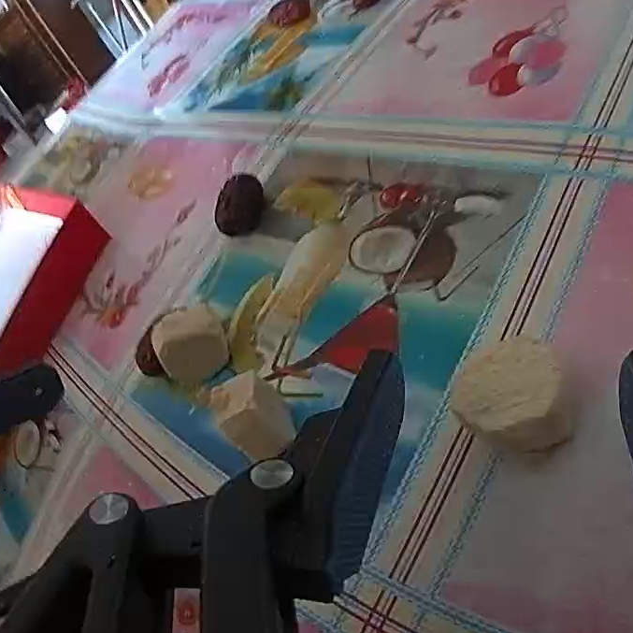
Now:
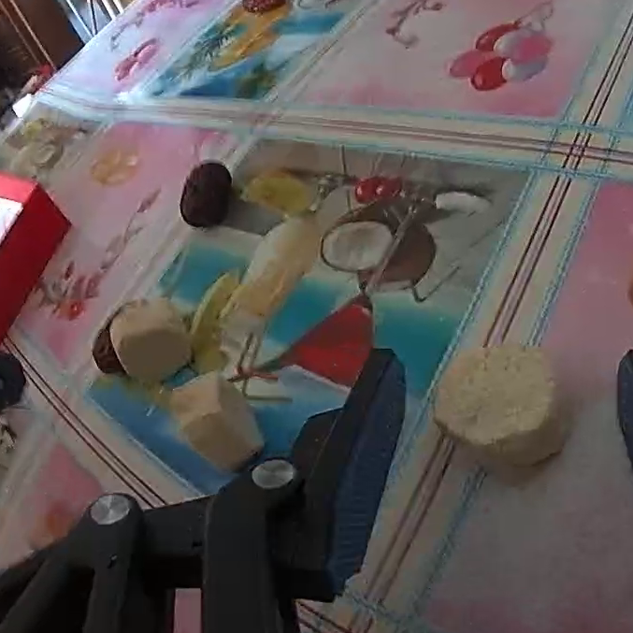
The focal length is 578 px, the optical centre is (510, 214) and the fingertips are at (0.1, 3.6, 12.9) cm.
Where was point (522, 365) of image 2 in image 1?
[531, 358]
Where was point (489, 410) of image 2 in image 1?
[500, 401]
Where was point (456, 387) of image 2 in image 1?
[471, 380]
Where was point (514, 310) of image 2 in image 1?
[529, 307]
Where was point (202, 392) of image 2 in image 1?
[239, 391]
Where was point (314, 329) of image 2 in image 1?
[344, 329]
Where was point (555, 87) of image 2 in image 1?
[568, 91]
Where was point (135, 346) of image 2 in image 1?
[176, 350]
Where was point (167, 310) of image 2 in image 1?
[207, 316]
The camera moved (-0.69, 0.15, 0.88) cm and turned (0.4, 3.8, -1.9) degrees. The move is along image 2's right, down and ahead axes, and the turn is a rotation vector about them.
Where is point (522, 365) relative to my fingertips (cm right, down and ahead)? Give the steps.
Match in image 1: (531, 358)
Lens distortion: small
Without the rotation = (531, 358) rotated by (-0.4, -3.8, 1.9) degrees = (488, 362)
Shift in x = 488 − 522 = -34 px
Pixels from centre = 488 − 510 = -22 px
Depth = (focal length × move right − pixels from centre × move ahead) ÷ shift = (578 × (-0.69) − (-22) × 0.88) ÷ (-34) = (-398.82 − (-19.36)) ÷ (-34) = -379.46 ÷ (-34) = 11.2 cm
Right of the camera = (x − centre x) × depth ÷ focal length = (522 − 510) × 11.2 ÷ 578 = 0.2 cm
Down from the camera = (y − centre y) × depth ÷ focal length = (365 − 214) × 11.2 ÷ 578 = 2.9 cm
From the fingertips = (right, down, depth) − fingertips = (0.2, 2.9, 11.2) − (0.1, 3.6, 12.9) = (0.1, -0.7, -1.7) cm
Between the fingers? maybe
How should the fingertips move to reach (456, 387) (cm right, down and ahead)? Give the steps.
Match in image 1: (471, 380)
Lens distortion: small
Without the rotation = (471, 380) rotated by (-0.4, -3.8, 1.9) degrees = (427, 384)
Shift in x = 427 − 456 = -29 px
Pixels from centre = 427 − 510 = -83 px
Depth = (focal length × move right − pixels from centre × move ahead) ÷ shift = (578 × (-0.69) − (-83) × 0.88) ÷ (-29) = (-398.82 − (-73.04)) ÷ (-29) = -325.78 ÷ (-29) = 11.2 cm
Right of the camera ≈ -1.1 cm
Down from the camera ≈ 3.5 cm
From the fingertips = (right, down, depth) − fingertips = (-1.1, 3.5, 11.2) − (0.1, 3.6, 12.9) = (-1.2, -0.1, -1.7) cm
Between the fingers? yes
